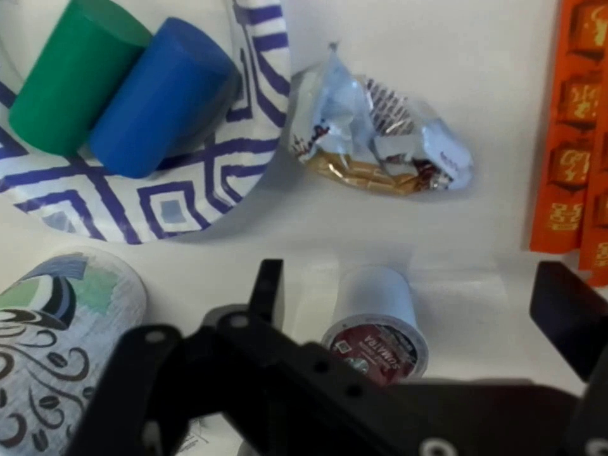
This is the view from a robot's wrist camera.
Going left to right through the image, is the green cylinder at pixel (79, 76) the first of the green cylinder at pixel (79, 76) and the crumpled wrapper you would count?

yes

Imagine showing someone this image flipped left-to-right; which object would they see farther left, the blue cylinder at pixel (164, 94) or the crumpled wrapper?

the crumpled wrapper

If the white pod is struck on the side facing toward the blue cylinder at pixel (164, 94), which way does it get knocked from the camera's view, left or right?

right

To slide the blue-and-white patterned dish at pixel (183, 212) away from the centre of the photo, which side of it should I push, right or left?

right

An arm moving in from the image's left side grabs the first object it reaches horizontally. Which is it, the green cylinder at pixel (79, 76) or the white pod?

the green cylinder

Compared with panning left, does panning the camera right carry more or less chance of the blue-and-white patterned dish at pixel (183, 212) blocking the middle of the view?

less

